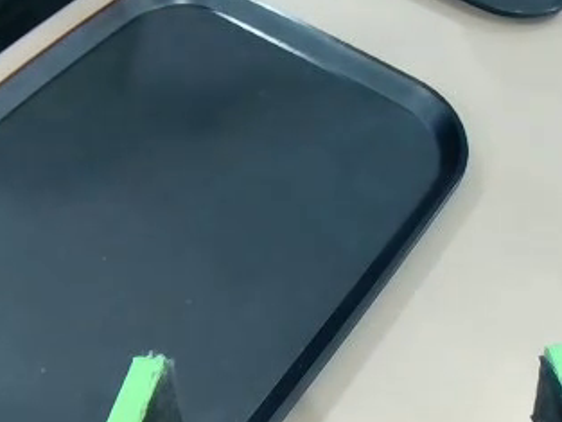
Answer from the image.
Say which is more distant from the camera: the surface at column 298, row 142 or the surface at column 455, row 33.
=> The surface at column 455, row 33.
Which has the lower depth value, the surface at column 534, row 173 or the surface at column 92, row 421?
=> The surface at column 92, row 421.
What is the depth value of the surface at column 433, row 401? Use centimetres.
=> 29.1 cm.
